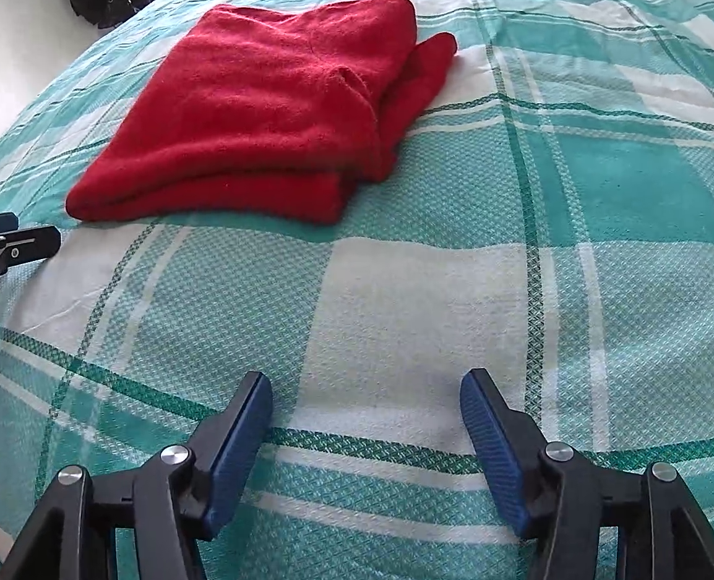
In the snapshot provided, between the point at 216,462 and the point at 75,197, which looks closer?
the point at 216,462

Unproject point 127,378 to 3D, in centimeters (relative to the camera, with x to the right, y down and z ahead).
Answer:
(-8.2, 3.2, 11.5)

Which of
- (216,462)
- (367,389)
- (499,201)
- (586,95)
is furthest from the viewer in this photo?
(586,95)

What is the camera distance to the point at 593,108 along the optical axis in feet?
0.533

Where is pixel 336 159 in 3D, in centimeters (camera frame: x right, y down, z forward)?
(-0.8, -5.3, 14.9)

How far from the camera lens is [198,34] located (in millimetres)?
224

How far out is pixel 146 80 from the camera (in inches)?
12.23

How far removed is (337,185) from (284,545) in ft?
0.419

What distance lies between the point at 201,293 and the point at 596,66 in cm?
27.3

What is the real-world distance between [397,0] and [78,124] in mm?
339

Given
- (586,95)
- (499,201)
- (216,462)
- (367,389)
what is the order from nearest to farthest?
(216,462) → (367,389) → (499,201) → (586,95)

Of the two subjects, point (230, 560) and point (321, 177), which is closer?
point (230, 560)

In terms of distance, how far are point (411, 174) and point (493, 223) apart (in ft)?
0.138

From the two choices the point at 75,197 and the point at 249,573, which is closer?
the point at 249,573

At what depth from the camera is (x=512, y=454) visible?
0.072 m

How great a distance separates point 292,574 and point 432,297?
90 millimetres

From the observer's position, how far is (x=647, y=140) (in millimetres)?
142

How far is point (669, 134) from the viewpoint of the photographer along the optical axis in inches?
5.56

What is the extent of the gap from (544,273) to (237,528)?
120mm

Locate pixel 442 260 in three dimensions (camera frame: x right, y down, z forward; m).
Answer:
(0.029, -0.010, 0.125)

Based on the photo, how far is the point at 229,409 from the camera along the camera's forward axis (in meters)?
0.089

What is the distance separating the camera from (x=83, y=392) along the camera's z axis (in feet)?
0.373

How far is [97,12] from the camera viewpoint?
1.491m
